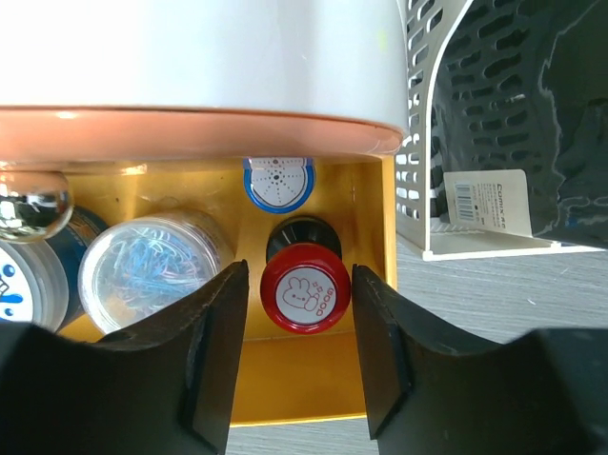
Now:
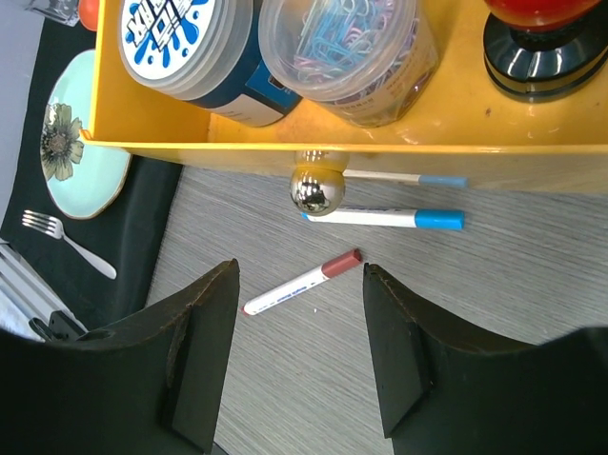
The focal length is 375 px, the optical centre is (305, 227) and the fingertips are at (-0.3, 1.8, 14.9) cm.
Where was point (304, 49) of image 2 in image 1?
[121, 280]
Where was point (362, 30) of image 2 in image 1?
[175, 273]
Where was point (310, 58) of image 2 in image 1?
[128, 287]
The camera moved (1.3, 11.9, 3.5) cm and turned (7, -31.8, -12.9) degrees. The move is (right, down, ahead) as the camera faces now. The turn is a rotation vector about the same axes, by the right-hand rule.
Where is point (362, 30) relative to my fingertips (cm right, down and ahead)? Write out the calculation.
Match in image 1: (175, 273)
Lens distortion: small
Corrected for the turn = (175, 273) rotated by (-7, 31.8, 12.9) degrees = (375, 312)
Parallax in y = 312 - 30 = 282 px
Pixels from centre = 312 - 227 = 85 px
Depth = (focal length × move down - pixels from centre × move ahead) / parallax = (375 × 11.9 - 85 × 3.5) / 282 = (4462.5 - 297.5) / 282 = 4165 / 282 = 14.8 cm
Right of the camera = (x - centre x) × depth / focal length = (362 - 305) × 14.8 / 375 = 2.2 cm
Down from the camera = (y - centre y) × depth / focal length = (30 - 227) × 14.8 / 375 = -7.8 cm
From the fingertips = (right, down, depth) - fingertips = (2.2, -7.8, 14.8) - (-0.3, 1.8, 14.9) = (2.5, -9.6, -0.1) cm
Would closing now pinch that exact spot? no
